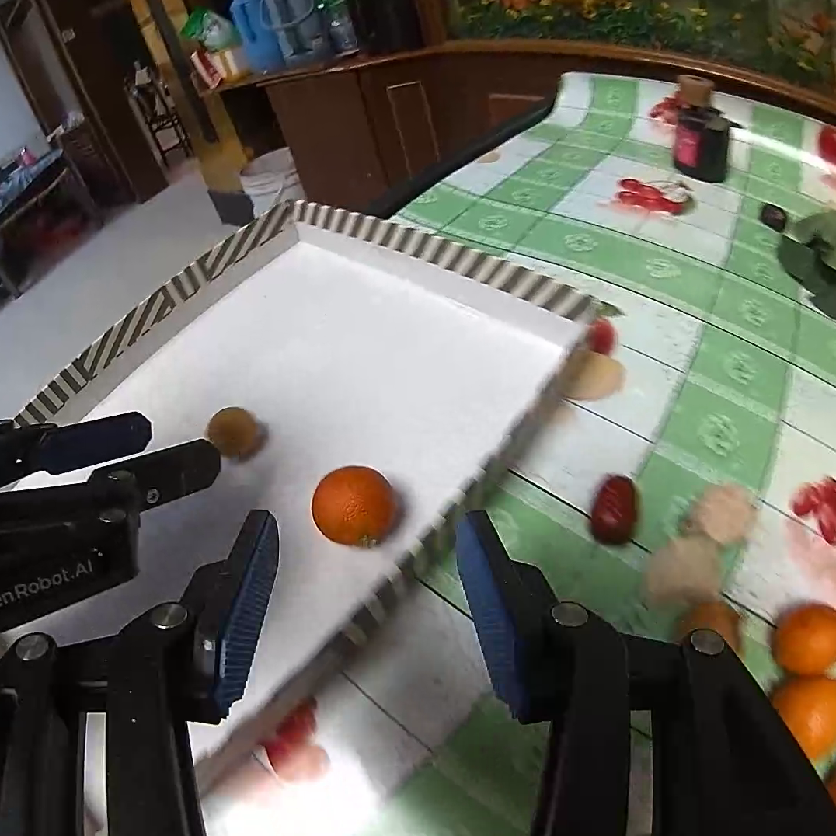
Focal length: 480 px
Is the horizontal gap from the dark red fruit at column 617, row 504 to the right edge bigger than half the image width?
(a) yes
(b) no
(b)

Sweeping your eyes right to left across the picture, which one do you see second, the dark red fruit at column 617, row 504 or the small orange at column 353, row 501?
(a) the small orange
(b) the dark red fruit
(a)

